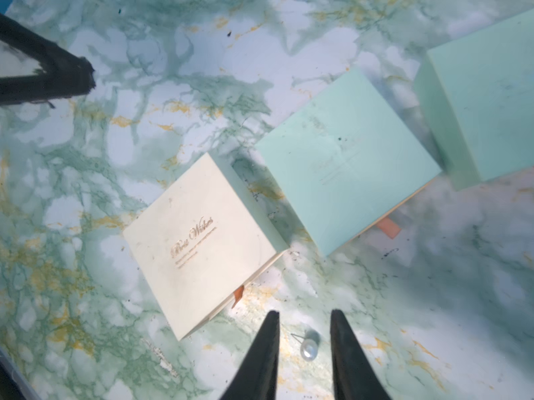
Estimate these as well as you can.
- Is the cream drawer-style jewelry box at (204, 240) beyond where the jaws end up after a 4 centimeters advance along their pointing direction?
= yep
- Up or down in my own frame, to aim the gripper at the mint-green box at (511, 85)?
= up
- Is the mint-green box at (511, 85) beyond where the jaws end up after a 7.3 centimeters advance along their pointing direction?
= yep
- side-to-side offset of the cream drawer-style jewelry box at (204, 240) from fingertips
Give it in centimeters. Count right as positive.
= -7.0
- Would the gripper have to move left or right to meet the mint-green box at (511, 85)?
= right
